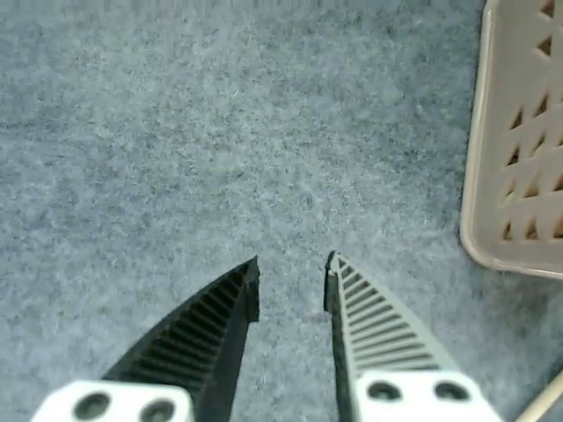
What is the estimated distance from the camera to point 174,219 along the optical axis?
192mm

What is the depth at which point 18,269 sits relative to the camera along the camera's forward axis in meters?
0.188

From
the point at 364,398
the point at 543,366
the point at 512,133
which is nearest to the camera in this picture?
the point at 364,398

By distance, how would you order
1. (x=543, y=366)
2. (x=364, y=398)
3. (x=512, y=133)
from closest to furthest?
(x=364, y=398) → (x=512, y=133) → (x=543, y=366)

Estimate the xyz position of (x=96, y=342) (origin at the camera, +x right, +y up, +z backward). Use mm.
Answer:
(-85, -61, -184)

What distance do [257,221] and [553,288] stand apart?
0.475 ft

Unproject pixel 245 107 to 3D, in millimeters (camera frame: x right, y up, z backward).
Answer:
(-17, 52, -198)

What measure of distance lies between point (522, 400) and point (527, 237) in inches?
3.49

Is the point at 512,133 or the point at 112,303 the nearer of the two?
the point at 512,133

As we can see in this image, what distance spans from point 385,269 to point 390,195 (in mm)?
36

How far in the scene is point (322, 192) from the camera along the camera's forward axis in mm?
193

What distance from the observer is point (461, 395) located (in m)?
0.075

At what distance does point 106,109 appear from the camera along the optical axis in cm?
19.8

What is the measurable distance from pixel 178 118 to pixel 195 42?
0.040 metres

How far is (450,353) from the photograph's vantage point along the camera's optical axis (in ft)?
0.608

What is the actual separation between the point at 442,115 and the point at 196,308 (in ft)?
0.516

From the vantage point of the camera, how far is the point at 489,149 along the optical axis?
182mm

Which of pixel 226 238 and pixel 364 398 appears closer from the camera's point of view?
pixel 364 398

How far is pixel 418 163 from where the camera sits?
0.196 meters

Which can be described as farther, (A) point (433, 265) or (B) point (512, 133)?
(A) point (433, 265)

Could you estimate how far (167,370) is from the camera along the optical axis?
84 mm

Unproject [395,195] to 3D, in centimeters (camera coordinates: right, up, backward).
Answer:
(5.6, 0.8, -19.4)

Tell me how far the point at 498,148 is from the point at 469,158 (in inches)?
0.77
